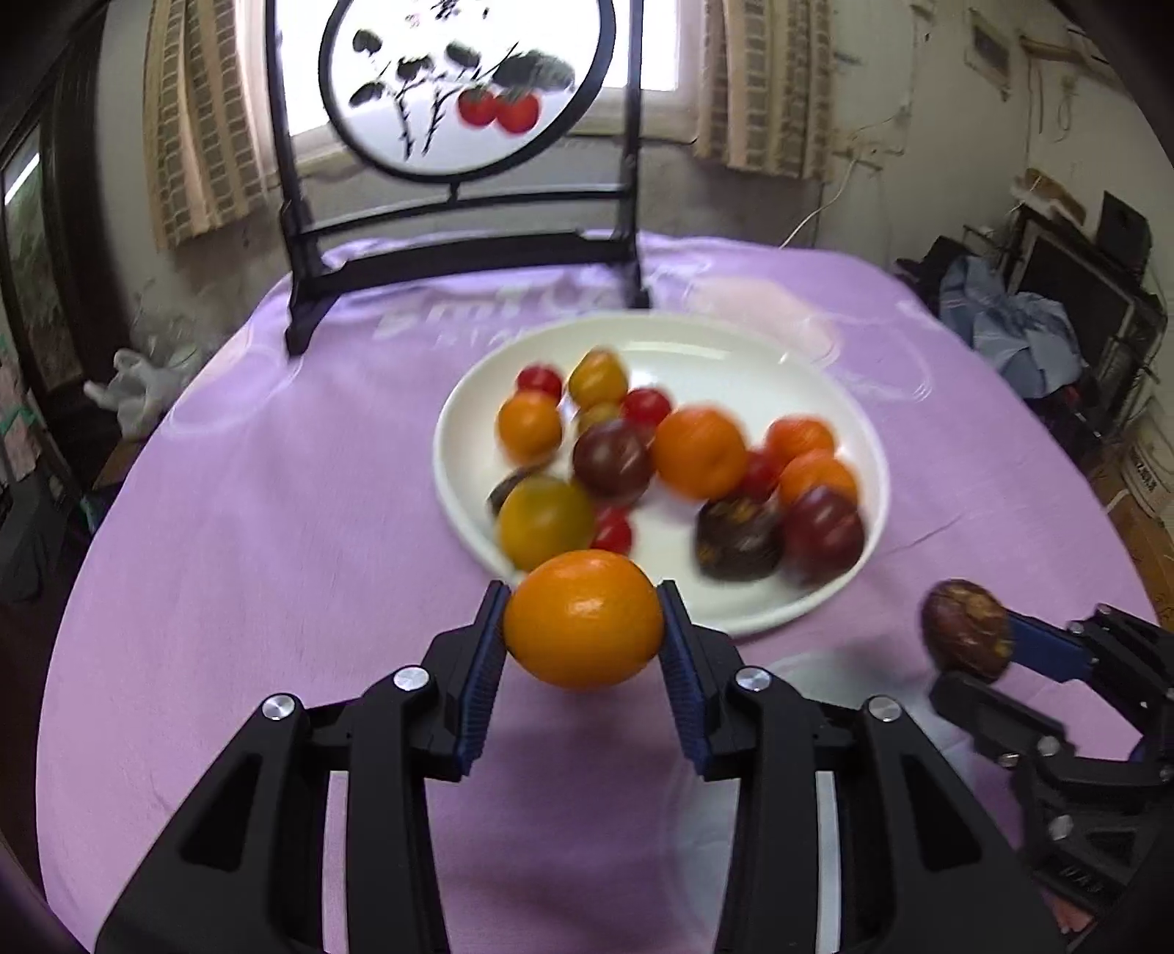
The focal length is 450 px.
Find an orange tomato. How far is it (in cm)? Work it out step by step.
Location: (698, 448)
Opposite edges: (652, 453), (748, 453)
Size in the image = 748 - 652 = 96 px
True size: about 4.3 cm
Distance = focal length * true size / size in the image = 450 * 4.3 / 96 = 20.2 cm
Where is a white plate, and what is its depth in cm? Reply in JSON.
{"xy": [706, 362], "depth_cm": 31.6}
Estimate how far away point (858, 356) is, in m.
0.355
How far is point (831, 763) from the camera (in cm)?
6.2
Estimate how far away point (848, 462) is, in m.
0.236
